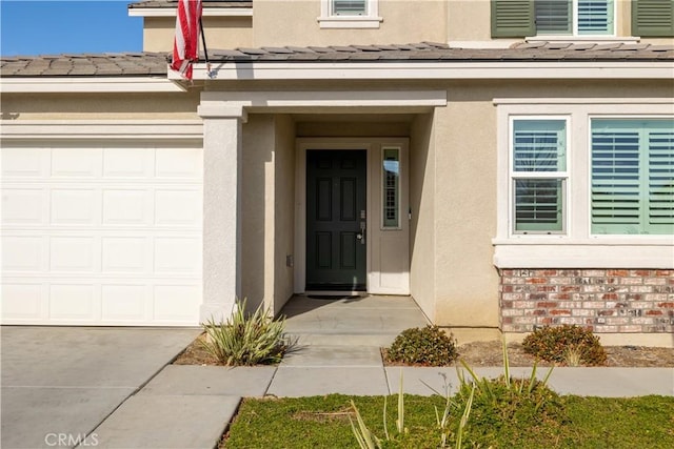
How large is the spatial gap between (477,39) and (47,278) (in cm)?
699

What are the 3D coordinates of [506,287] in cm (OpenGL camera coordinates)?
(208, -78, -655)

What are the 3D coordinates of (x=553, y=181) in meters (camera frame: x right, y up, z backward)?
(2.74, 0.55, -6.73)

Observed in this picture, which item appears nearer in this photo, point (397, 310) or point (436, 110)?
point (436, 110)

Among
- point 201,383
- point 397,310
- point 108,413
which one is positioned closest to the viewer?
point 108,413

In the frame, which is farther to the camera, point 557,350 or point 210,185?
point 210,185

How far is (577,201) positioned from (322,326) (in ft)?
12.1

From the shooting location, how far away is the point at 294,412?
4.37 m

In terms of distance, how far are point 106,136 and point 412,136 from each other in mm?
4914

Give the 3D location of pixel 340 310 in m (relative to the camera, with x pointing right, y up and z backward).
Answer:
(0.06, -1.35, -8.30)

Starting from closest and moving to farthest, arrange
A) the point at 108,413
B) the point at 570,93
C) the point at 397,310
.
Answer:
the point at 108,413, the point at 570,93, the point at 397,310

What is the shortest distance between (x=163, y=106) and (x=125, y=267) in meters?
2.26

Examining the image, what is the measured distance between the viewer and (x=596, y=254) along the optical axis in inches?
258

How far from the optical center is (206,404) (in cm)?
452

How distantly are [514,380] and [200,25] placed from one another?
5.19 metres

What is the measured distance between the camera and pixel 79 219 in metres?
7.30

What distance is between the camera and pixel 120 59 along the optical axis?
7.73 metres

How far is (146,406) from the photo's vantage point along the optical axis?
4.46 m

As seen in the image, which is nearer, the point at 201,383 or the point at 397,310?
the point at 201,383

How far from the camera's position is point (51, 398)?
183 inches

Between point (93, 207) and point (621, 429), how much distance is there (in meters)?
6.64

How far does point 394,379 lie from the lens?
5.25 m

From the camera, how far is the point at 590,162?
6664 millimetres
